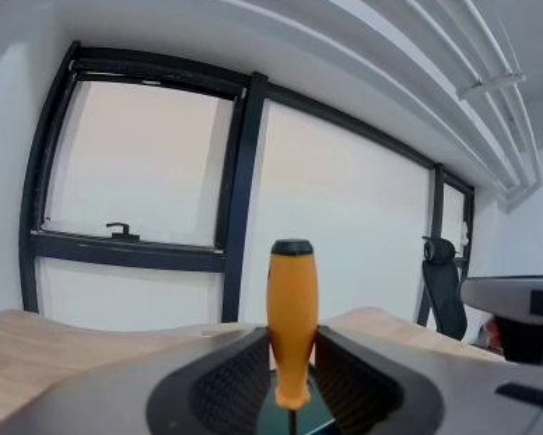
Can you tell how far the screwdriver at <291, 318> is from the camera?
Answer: 95mm
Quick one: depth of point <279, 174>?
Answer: 998mm
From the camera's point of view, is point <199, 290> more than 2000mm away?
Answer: No
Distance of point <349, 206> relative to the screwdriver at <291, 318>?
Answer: 1152mm
